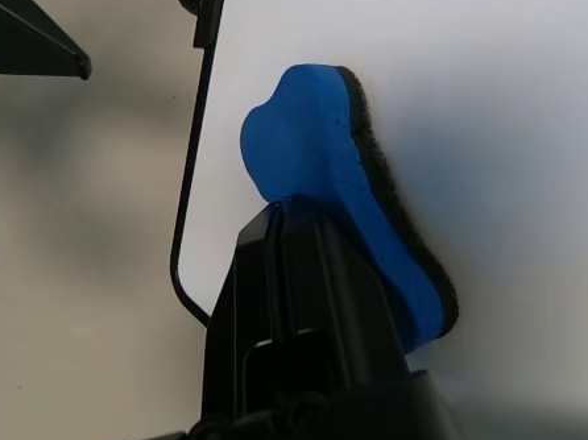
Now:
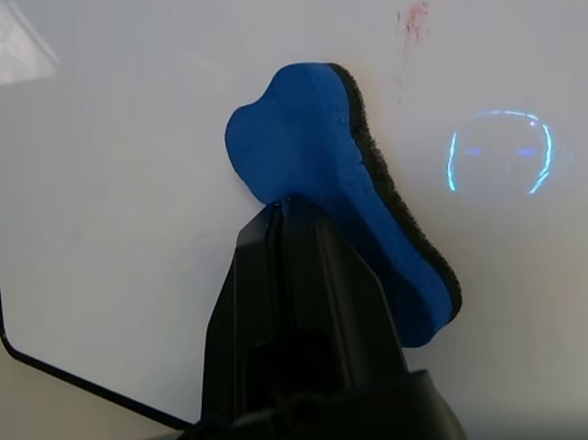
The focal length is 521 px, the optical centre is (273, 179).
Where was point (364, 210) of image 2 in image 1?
moved
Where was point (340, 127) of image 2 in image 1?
moved
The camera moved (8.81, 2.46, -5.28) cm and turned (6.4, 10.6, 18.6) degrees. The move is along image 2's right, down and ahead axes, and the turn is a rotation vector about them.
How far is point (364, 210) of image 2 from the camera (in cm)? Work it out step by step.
Match in image 1: it moved, so can't triangulate
Estimated depth ≈ 11.6 cm
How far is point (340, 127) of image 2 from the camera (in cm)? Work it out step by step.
Match in image 1: it moved, so can't triangulate
Estimated depth ≈ 11.8 cm
